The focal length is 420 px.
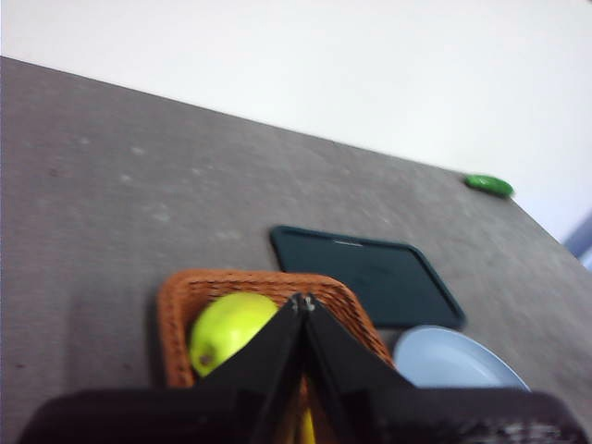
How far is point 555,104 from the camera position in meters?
1.034

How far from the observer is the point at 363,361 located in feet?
0.291

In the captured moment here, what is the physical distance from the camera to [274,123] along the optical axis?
850mm

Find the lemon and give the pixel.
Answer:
(304,430)

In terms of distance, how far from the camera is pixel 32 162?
478mm

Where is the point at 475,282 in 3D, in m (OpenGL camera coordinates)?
(0.288, -0.100, -0.703)

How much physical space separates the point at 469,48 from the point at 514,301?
51.8cm

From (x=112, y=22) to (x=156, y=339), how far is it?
512 millimetres

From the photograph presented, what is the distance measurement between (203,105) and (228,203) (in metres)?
0.284

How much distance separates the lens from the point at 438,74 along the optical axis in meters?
0.891

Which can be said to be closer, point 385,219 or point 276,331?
point 276,331

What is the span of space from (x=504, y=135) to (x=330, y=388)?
1.131m

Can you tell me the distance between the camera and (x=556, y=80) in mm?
987

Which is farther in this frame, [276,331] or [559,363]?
[559,363]

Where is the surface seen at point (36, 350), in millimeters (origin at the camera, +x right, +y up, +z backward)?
(-202, -97, -320)

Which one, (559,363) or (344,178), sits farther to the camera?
(344,178)

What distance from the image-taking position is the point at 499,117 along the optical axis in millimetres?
1018

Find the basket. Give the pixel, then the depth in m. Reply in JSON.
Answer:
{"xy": [269, 286], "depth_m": 0.398}

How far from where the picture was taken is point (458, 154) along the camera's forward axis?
1067 millimetres
